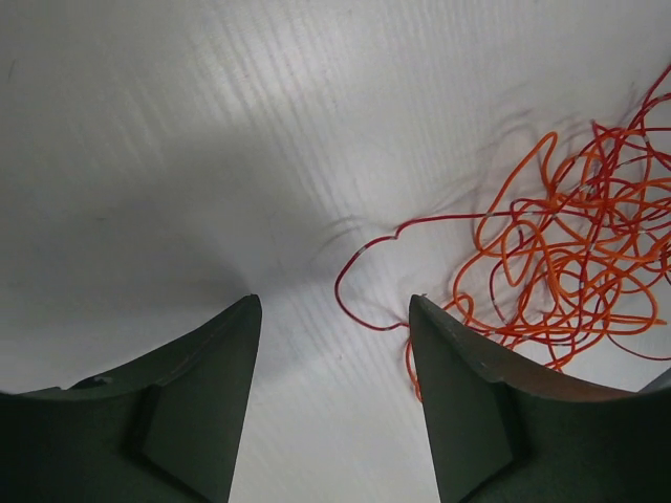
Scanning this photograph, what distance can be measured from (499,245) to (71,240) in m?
0.170

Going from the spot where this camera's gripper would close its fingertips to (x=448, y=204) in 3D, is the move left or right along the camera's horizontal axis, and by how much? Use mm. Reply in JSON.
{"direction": "right", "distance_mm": 47}

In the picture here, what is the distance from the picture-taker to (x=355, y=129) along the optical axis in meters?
0.142

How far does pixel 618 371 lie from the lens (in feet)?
0.974

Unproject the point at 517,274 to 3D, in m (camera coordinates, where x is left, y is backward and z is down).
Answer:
(-0.090, -0.206, 0.008)

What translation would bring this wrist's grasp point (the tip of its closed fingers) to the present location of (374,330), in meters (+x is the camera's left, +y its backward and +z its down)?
(-0.018, -0.034, 0.015)

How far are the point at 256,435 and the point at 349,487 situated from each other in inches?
3.01

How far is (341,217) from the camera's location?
0.504 feet

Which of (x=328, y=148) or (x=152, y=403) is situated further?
(x=328, y=148)

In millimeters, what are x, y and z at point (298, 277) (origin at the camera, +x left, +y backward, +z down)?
(15, -157, 7)

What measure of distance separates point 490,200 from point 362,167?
0.065 m

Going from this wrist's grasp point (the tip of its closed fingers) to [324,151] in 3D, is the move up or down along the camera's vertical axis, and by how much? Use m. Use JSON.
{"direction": "up", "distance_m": 0.054}

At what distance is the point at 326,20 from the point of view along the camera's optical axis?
125mm

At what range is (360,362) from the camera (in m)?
0.188

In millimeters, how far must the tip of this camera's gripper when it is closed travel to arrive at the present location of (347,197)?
40

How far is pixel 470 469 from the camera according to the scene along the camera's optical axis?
0.270ft

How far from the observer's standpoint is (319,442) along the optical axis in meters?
0.199

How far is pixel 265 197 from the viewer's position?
0.457 ft

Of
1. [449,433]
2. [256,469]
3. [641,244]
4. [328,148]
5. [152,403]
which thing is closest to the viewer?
[152,403]

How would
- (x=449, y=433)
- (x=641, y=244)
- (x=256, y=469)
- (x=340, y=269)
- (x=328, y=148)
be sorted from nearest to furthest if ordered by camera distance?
(x=449, y=433)
(x=328, y=148)
(x=340, y=269)
(x=256, y=469)
(x=641, y=244)

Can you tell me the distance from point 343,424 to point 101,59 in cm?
17.6

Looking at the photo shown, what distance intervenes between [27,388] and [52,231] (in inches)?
2.21

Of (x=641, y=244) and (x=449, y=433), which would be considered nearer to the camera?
(x=449, y=433)

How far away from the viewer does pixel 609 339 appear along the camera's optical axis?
0.271m

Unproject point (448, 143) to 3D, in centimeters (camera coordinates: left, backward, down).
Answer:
(-4.3, -15.9, -4.5)

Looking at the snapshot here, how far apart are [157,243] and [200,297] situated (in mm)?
25

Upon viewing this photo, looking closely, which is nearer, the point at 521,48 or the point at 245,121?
the point at 245,121
